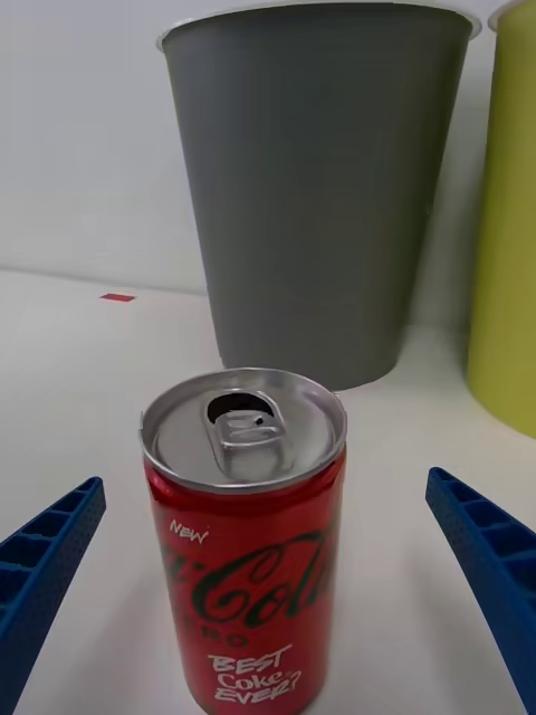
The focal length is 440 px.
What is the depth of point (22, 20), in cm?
47.7
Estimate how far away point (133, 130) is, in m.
0.48
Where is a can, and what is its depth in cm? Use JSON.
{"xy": [246, 537], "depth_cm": 9.5}
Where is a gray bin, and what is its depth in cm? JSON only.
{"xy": [314, 189], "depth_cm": 25.1}
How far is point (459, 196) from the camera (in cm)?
38.0
